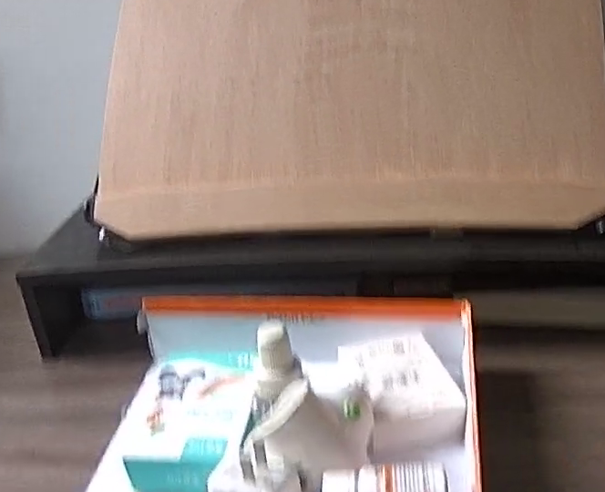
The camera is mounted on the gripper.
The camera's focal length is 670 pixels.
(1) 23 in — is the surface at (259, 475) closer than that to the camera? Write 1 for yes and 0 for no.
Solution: 1
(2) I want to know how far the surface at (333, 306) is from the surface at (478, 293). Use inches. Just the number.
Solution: 4
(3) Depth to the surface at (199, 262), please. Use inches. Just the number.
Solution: 18
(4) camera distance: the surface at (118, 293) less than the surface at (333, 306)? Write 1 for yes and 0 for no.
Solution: 0
